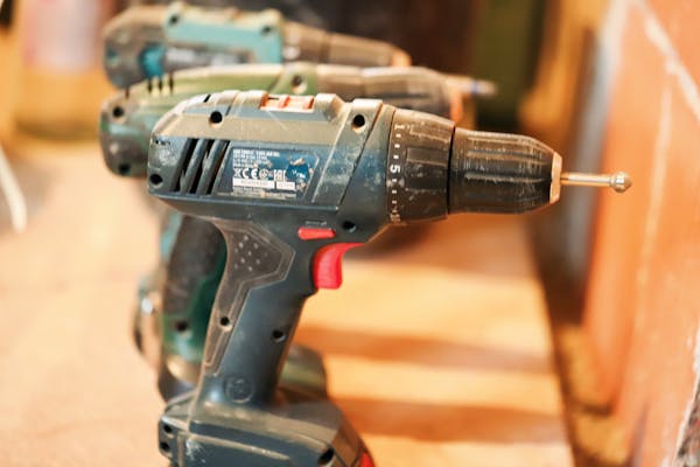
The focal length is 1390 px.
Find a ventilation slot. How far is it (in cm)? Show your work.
Pixel: (211, 167)
Edge pixels: (202, 194), (221, 140)
Span in pixels = √((221 - 202)² + (194 - 140)²) = 57 px
Actual span ≈ 2.6 cm
Depth = focal length · actual span / span in pixels = 1390 · 2.6 / 57 = 63.4 cm
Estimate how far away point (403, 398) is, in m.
0.793
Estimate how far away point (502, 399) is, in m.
0.795
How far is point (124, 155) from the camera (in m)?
0.731
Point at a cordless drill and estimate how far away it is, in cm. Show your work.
Pixel: (274, 79)
Edge pixels: (103, 118), (491, 83)
Span in pixels = √((491 - 103)² + (118 - 83)²) = 390 px
Actual span ≈ 20.5 cm
Depth = focal length · actual span / span in pixels = 1390 · 20.5 / 390 = 73.1 cm
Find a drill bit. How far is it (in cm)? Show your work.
Pixel: (599, 180)
Edge pixels: (561, 178), (631, 182)
Span in pixels = √((631 - 561)² + (182 - 178)²) = 70 px
Actual span ≈ 3.2 cm
Depth = focal length · actual span / span in pixels = 1390 · 3.2 / 70 = 63.5 cm
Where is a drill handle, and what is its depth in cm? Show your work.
Pixel: (253, 312)
Edge pixels: (230, 405), (272, 232)
Span in pixels = √((272 - 230)² + (405 - 232)²) = 178 px
Actual span ≈ 8.7 cm
Depth = focal length · actual span / span in pixels = 1390 · 8.7 / 178 = 67.9 cm
